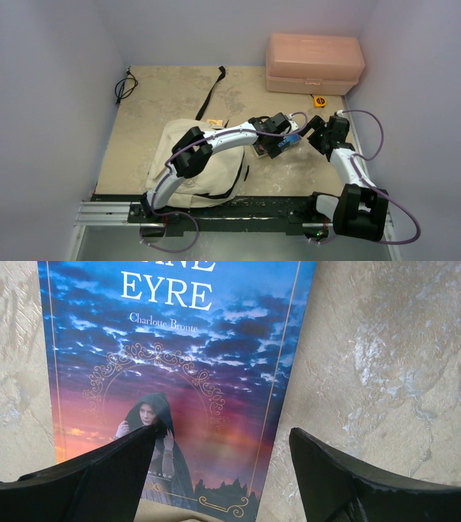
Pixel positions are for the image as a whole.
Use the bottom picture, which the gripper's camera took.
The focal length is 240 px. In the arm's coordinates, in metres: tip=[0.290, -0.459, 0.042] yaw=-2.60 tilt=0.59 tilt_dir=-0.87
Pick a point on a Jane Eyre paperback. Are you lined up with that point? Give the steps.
Jane Eyre paperback: at (173, 359)
Where the gripper would land: (222, 430)
Error right in the picture ≈ -0.027 m
Error up in the picture ≈ 0.044 m
Picture right, in the arm's axes = (cos(yaw), sin(yaw)) = (cos(-2.60), sin(-2.60)) = (-0.857, -0.516)
Picture up, in the arm's axes = (-sin(yaw), cos(yaw)) = (0.516, -0.857)
Move = error right * picture right + error up * picture up = -0.027 * (-0.857, -0.516) + 0.044 * (0.516, -0.857) = (0.046, -0.024) m
Goal = tip + move = (0.290, -0.459) + (0.046, -0.024) = (0.336, -0.483) m
Length of the move = sqrt(0.046^2 + (-0.024)^2) = 0.052 m
Lined up (within 0.02 m)? 0.052 >= 0.02, so no
